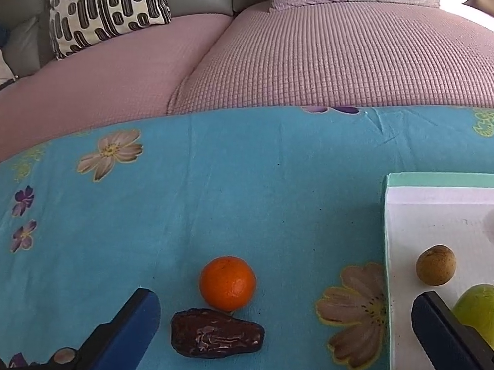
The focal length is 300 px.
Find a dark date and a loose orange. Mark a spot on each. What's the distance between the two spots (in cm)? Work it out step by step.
Dark date: pixel (218, 340), depth ≈ 15.5 cm
Loose orange: pixel (227, 283), depth ≈ 17.6 cm
Gap across the image ≈ 2.9 cm
Depth gap = 17.6 - 15.5 = 2.1 cm
Straight-line distance = √(gap across the image² + depth gap²) = √(2.9² + 2.1²) = 3.6 cm
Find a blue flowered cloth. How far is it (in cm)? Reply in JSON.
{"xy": [229, 200], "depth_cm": 24.4}
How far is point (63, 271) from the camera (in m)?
0.213
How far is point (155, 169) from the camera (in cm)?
27.7
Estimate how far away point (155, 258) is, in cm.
21.6
